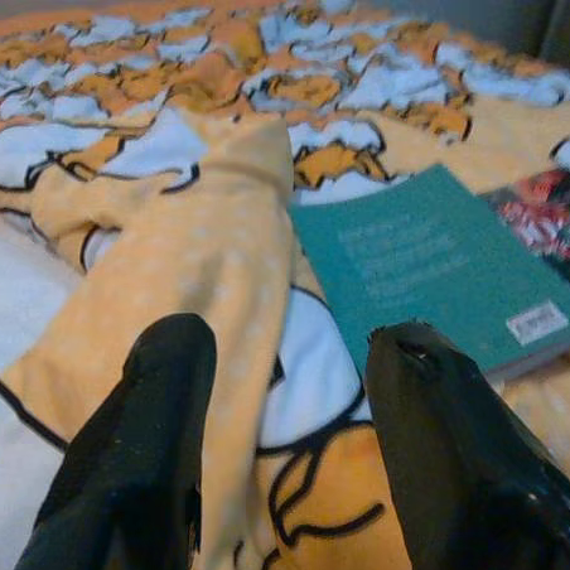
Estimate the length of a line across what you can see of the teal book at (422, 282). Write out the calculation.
Actual size ≈ 13.5 cm
Opposite edges: (337, 321), (518, 240)
Size in pixels = √((518 - 337)² + (321 - 240)²) = 198 px
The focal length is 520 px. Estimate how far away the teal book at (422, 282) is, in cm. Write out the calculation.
Depth = focal length × actual size / size in pixels = 520 × 13.5 / 198 = 35.5 cm
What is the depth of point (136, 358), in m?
0.086
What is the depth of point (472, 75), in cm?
68.7
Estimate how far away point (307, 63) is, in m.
0.786
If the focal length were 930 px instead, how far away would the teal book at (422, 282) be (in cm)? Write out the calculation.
Depth = focal length × actual size / size in pixels = 930 × 13.5 / 198 = 63.4 cm
